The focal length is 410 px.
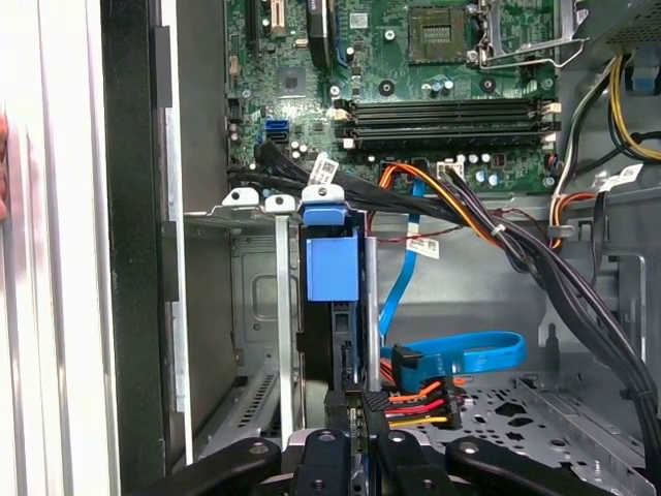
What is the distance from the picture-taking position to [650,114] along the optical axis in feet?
1.01

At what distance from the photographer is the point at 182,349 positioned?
16.3cm

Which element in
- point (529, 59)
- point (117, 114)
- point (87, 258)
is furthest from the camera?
point (87, 258)

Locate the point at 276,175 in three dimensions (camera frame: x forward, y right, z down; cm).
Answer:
(26.0, -3.3, -4.9)

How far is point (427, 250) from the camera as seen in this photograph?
0.870 feet

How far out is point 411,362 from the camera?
0.589 ft

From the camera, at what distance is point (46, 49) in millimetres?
333

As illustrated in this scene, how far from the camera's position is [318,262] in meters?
0.17

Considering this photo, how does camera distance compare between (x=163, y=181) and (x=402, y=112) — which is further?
(x=402, y=112)

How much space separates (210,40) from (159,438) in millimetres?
243

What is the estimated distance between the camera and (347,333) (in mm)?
176

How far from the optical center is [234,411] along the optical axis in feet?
0.81

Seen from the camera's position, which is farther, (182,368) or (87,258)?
(87,258)

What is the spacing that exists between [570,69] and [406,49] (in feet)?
0.42

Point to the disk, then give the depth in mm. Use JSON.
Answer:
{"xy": [333, 271], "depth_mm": 170}

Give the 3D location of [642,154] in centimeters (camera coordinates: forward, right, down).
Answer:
(26.8, 20.8, -6.5)

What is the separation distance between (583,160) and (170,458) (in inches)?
13.14

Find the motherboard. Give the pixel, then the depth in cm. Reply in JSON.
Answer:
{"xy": [413, 83], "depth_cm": 30.6}

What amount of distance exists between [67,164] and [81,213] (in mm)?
42
